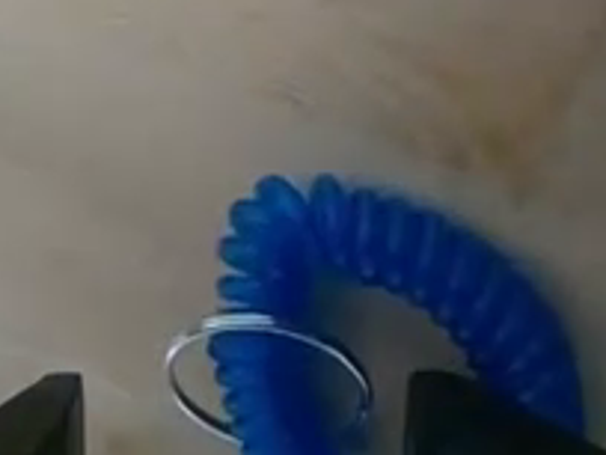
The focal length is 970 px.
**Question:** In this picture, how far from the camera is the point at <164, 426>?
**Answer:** 12.4 cm.

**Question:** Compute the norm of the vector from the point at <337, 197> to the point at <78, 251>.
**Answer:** 3.6 cm.

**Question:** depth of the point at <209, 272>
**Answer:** 11.6 cm.

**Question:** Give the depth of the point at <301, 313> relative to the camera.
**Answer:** 11.4 cm.

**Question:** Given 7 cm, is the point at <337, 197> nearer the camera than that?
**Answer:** No.

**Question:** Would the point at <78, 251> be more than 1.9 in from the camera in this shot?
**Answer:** Yes.

